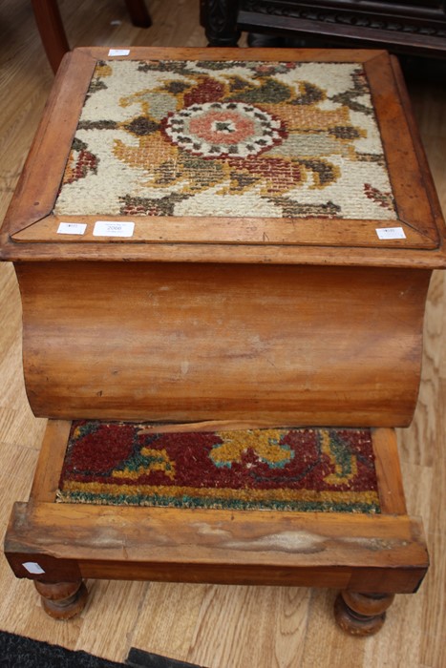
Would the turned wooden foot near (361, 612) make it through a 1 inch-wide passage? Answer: No
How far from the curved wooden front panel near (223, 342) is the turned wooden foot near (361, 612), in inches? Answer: The Euclidean distance from the turned wooden foot near (361, 612) to the curved wooden front panel near (223, 342) measures 13.0 inches.
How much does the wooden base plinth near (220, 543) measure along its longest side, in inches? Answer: The estimate for the length of the wooden base plinth near (220, 543) is 16.8 inches.
